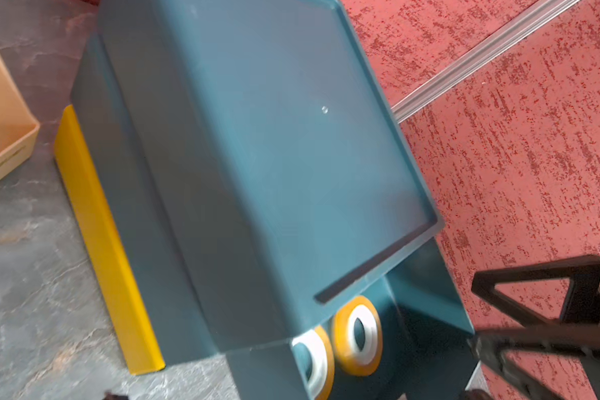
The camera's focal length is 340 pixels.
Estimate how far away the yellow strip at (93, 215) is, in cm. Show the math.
Physical span ~ 19.6 cm
Opposite edges: (61, 121), (148, 372)
Span in pixels = sqrt((148 - 61)**2 + (372 - 121)**2) = 266 px
Depth = focal length * physical span / span in pixels = 340 * 19.6 / 266 = 25.1 cm
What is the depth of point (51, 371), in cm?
26.0
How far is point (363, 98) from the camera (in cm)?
26.6
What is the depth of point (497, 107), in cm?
74.3
